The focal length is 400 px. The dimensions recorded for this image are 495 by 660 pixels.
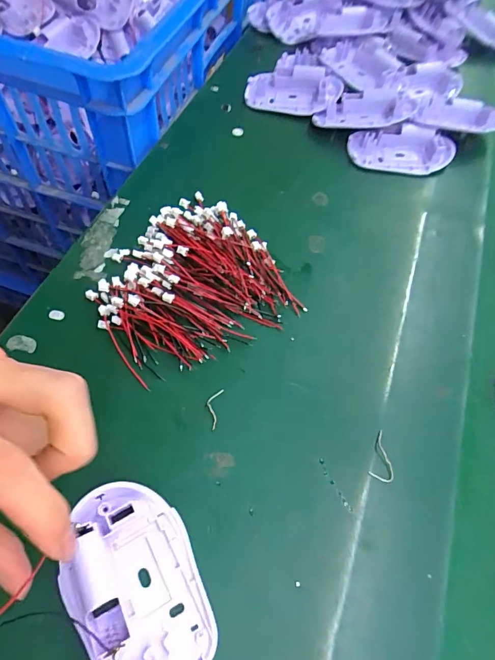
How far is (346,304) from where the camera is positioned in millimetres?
302

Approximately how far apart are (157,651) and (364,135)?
1.348 feet

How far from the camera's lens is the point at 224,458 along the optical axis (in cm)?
24.0

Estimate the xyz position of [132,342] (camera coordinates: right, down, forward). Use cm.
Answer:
(-7.7, 0.8, 27.1)

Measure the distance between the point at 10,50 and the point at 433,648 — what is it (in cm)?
46.5

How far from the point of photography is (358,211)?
0.341 meters

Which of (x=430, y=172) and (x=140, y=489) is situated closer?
(x=140, y=489)

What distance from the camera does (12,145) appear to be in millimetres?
414

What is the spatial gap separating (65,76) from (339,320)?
0.280 m

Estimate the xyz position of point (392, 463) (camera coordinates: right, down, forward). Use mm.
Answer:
(87, 80, 241)

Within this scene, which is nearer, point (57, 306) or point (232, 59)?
point (57, 306)

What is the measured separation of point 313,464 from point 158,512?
0.092 m

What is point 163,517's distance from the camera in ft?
0.717

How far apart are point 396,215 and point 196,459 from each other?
0.829ft

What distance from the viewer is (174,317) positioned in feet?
0.906

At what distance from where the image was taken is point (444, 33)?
44.9 cm

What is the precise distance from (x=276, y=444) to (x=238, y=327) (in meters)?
0.085

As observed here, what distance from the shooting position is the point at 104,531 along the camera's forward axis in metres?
0.208

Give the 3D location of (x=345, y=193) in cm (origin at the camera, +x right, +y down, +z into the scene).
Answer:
(8.6, -12.0, 35.6)

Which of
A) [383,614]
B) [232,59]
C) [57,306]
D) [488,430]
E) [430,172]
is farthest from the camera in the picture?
[232,59]

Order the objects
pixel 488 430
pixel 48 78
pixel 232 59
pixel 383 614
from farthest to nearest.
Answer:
pixel 232 59 → pixel 48 78 → pixel 488 430 → pixel 383 614

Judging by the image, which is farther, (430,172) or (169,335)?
(430,172)

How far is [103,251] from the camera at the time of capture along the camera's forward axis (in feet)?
1.018
